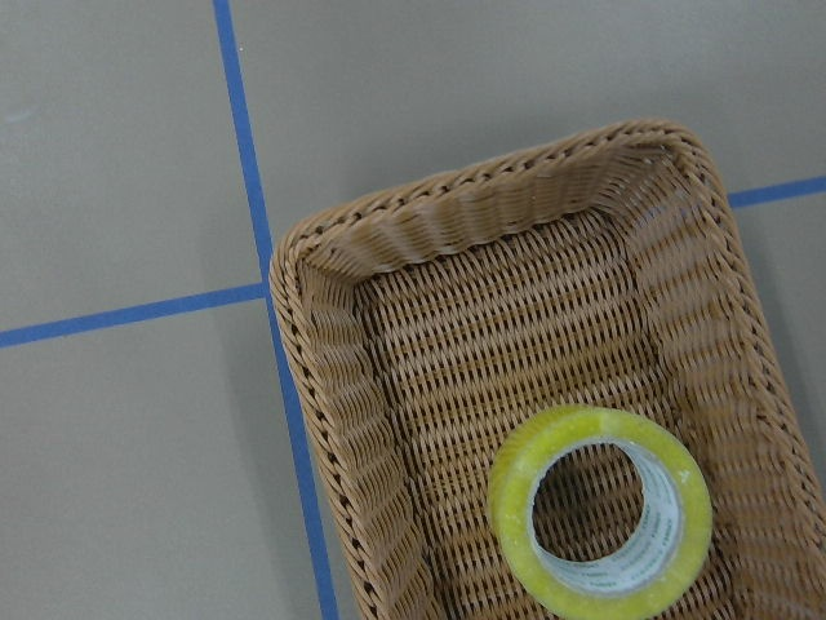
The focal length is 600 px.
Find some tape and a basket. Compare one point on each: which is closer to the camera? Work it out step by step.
Tape: at (515, 503), depth ≈ 31.3 cm
Basket: at (465, 324), depth ≈ 36.9 cm
Compare the depths: 31.3 < 36.9
Answer: tape
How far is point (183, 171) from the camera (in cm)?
38.4
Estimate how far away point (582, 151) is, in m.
0.323
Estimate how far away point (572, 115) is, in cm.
38.9
